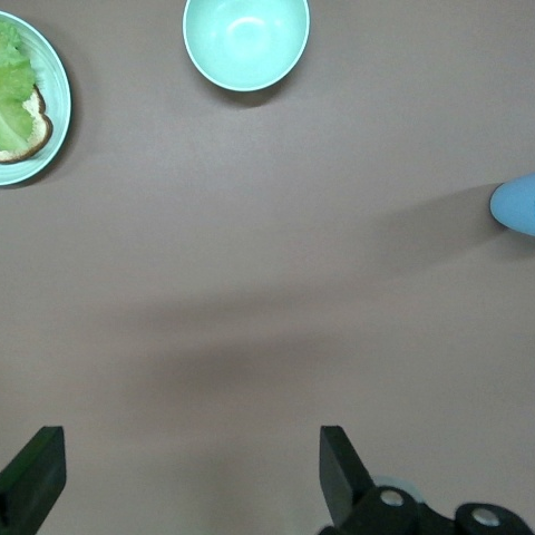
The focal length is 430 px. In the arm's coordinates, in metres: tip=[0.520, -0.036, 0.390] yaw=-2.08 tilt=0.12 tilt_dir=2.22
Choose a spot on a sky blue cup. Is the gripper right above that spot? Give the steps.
Sky blue cup: pixel (533, 203)
Spot straight below the gripper: (227, 260)
Error right in the image ≈ 0.310 m
Error up in the image ≈ 0.070 m
Image right, in the arm's axes = (cos(yaw), sin(yaw)) = (cos(-2.08), sin(-2.08)) = (-0.487, -0.873)
Image up, in the arm's axes = (-sin(yaw), cos(yaw)) = (0.873, -0.487)
Move = error right × image right + error up × image up = 0.310 × (-0.487, -0.873) + 0.070 × (0.873, -0.487) = (-0.090, -0.305) m
Goal = tip + move = (0.520, -0.036) + (-0.090, -0.305) = (0.430, -0.341) m
Distance to move = √((-0.090)² + (-0.305)²) = 0.318 m
Lined up (within 0.02 m)? 0.318 ≥ 0.02, so no
